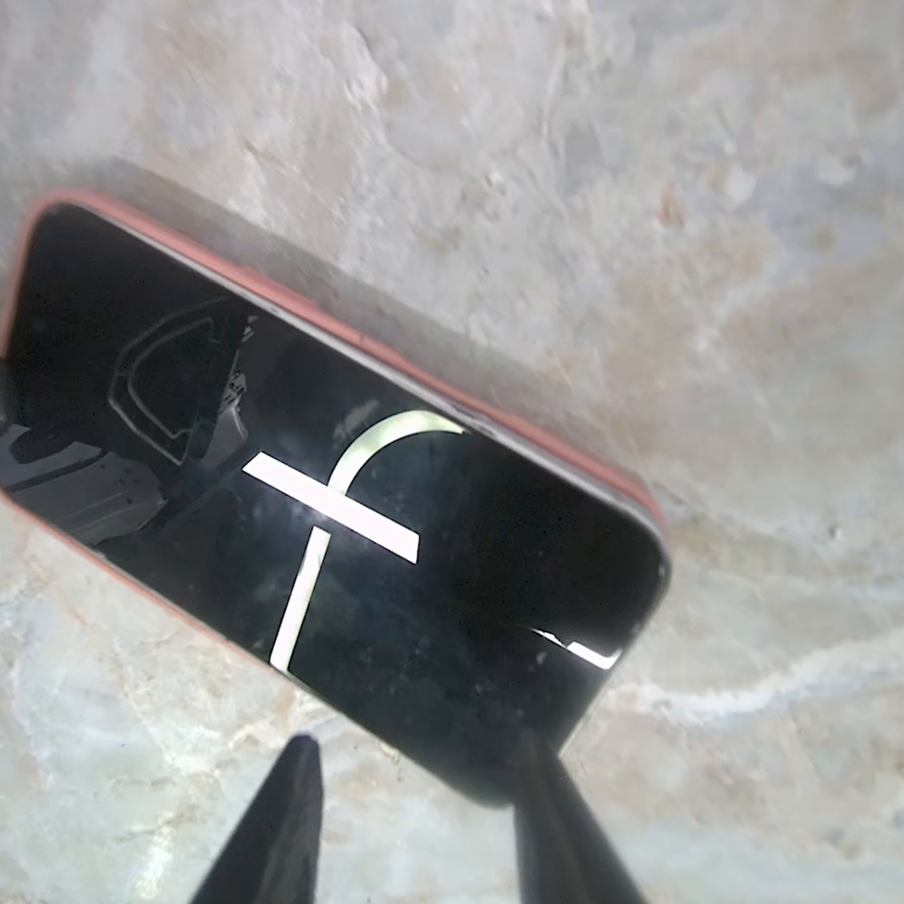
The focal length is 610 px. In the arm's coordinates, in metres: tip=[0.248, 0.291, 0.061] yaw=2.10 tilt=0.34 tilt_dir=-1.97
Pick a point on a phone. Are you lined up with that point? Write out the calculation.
Phone: at (368, 525)
Spot straight below the gripper: (450, 631)
Offset right in the picture: about -0.018 m
Offset up in the picture: about 0.021 m
Picture right, in the arm's axes = (cos(yaw), sin(yaw)) = (cos(2.10), sin(2.10)) = (-0.505, 0.863)
Picture up, in the arm's axes = (-sin(yaw), cos(yaw)) = (-0.863, -0.505)
Move = offset right * picture right + offset up * picture up = -0.018 * (-0.505, 0.863) + 0.021 * (-0.863, -0.505) = (-0.009, -0.026) m
New position = tip + move = (0.248, 0.291) + (-0.009, -0.026) = (0.239, 0.265) m
Distance to move = sqrt((-0.009)^2 + (-0.026)^2) = 0.028 m
Lined up (within 0.02 m)? 0.028 >= 0.02, so no
